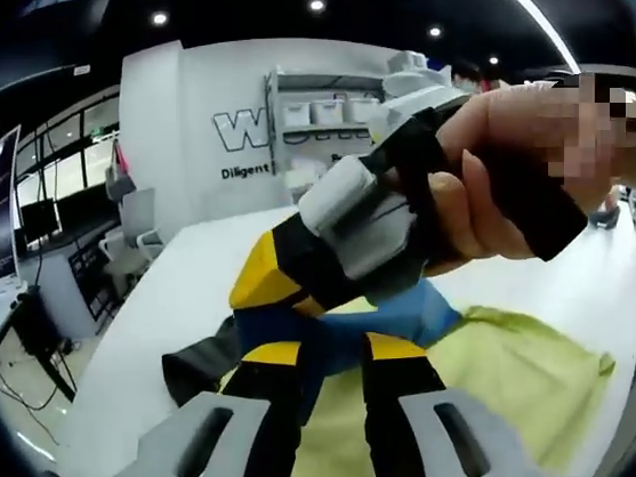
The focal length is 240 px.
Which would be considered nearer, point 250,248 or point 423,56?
point 250,248

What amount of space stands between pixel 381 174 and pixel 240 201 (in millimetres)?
1096

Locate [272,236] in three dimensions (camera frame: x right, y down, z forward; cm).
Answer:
(-2.0, -0.1, 10.7)

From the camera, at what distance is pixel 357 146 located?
287.3 centimetres

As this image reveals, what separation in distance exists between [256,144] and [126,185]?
1.485 metres

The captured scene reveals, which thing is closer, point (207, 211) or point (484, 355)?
point (484, 355)

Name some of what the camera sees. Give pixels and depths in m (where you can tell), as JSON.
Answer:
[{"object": "white table", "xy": [176, 299], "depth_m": 0.374}, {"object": "blue sleeve", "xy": [396, 315]}, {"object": "grey sleeve", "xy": [199, 364], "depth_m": 0.195}, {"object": "shirt", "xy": [496, 385], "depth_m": 0.148}]

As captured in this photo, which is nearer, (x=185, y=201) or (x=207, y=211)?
(x=207, y=211)

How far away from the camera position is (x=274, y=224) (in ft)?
2.616

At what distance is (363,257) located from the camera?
8.8 cm

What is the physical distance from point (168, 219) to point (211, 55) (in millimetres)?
1948

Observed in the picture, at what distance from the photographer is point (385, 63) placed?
272.2 cm

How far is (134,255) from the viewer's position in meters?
1.583

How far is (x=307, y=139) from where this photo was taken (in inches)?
104.51

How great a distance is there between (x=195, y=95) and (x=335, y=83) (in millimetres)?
1588

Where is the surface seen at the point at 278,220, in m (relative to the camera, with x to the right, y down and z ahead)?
(-0.141, -0.062, 0.847)

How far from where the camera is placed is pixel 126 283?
5.193 feet

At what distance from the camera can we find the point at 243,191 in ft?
3.621
